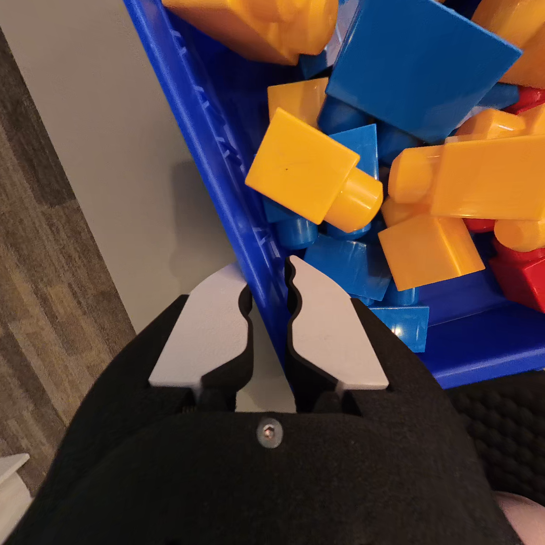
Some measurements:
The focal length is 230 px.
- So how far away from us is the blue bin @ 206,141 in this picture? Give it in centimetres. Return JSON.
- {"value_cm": 9.9}
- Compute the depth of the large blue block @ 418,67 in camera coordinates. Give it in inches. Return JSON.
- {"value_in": 3.7}
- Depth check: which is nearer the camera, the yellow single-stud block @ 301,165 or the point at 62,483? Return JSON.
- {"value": "point at 62,483"}
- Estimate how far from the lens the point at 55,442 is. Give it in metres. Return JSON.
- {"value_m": 1.374}
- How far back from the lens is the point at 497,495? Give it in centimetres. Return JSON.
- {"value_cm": 21.4}
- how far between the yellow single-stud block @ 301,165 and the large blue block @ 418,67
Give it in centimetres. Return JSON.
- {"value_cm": 6.4}
